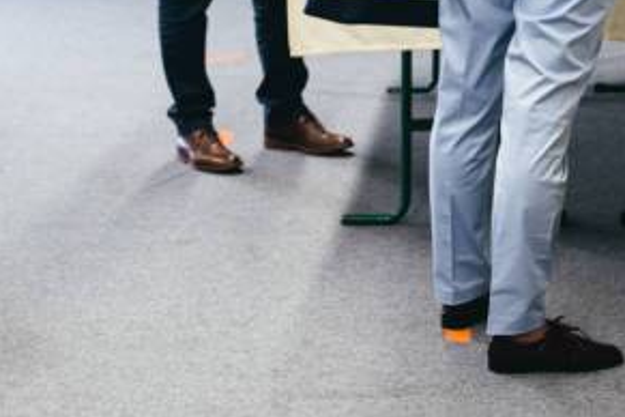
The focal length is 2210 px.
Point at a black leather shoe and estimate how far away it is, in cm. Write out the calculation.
Location: (553, 353)
Opposite edges: (488, 355), (621, 351)
Size in pixels = sqrt((621 - 488)^2 + (355 - 351)^2) = 133 px
Actual size ≈ 26.7 cm
Distance = focal length * actual size / size in pixels = 2210 * 26.7 / 133 = 443.7 cm
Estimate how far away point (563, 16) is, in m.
4.113
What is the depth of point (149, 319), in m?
4.784
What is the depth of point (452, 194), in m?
4.487
